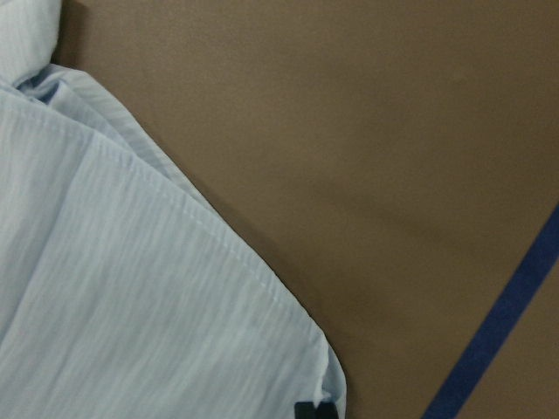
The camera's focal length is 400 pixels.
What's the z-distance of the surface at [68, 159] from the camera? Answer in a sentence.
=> It's about 0.181 metres away.
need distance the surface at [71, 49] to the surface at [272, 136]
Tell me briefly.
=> Straight line: 0.108 metres.
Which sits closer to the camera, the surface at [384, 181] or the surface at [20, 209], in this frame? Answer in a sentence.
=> The surface at [384, 181] is closer.
